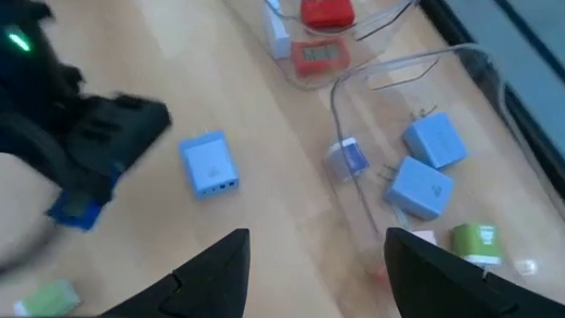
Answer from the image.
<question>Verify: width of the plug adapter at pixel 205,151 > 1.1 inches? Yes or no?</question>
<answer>yes</answer>
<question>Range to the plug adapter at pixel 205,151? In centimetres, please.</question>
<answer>35.1</answer>
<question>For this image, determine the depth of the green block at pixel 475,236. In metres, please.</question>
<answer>0.339</answer>
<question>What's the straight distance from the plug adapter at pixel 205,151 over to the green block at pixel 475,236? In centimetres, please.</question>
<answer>27.7</answer>
